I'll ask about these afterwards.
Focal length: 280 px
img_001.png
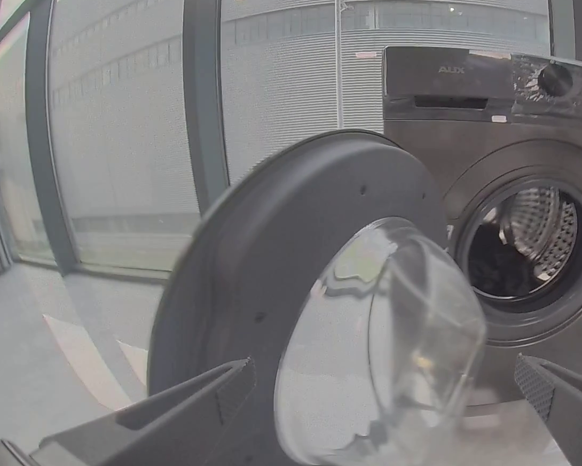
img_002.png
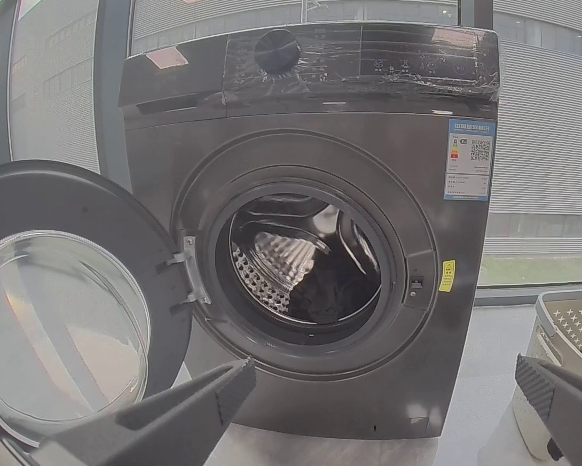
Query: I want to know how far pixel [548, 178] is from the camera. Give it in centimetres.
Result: 73.2 centimetres
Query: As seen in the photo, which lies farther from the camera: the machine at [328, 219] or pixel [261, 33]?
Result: The machine at [328, 219]
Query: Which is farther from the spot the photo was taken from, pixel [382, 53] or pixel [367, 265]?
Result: Pixel [367, 265]
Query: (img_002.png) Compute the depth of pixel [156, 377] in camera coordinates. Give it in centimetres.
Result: 46.2 centimetres
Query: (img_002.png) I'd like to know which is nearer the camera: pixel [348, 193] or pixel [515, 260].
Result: Pixel [348, 193]
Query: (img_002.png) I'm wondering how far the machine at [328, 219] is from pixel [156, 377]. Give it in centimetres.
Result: 41.2 centimetres
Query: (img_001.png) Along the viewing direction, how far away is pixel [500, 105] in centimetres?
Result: 32.4 centimetres
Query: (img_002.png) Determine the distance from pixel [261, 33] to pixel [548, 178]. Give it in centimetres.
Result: 108.5 centimetres
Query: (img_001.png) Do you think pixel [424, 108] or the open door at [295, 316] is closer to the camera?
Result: The open door at [295, 316]
